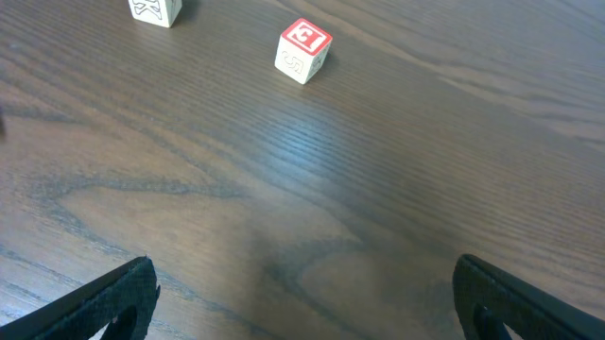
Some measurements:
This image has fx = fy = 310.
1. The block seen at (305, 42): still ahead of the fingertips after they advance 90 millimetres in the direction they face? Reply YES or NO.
YES
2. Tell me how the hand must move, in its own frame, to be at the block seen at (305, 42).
3 millimetres to the right, 63 millimetres up, 167 millimetres forward
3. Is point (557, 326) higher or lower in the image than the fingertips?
lower
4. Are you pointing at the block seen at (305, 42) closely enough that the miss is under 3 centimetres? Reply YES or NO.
NO
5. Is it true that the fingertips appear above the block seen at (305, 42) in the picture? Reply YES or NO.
NO
